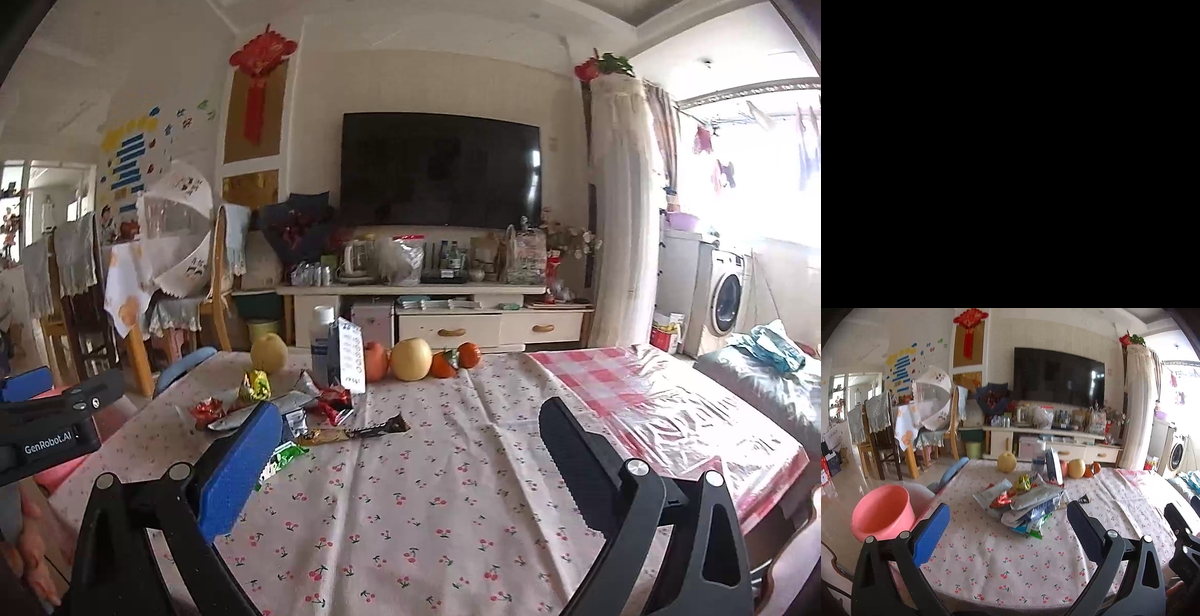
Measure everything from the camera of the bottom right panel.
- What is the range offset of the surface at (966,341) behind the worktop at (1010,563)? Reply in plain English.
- Estimated 113 cm.
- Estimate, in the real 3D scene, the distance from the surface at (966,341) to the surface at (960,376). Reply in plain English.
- approx 55 cm
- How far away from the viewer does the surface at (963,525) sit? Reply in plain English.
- Close to 32 cm.
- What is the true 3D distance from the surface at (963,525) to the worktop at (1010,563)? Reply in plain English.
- approx 15 cm
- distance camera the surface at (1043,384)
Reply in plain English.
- About 153 cm.
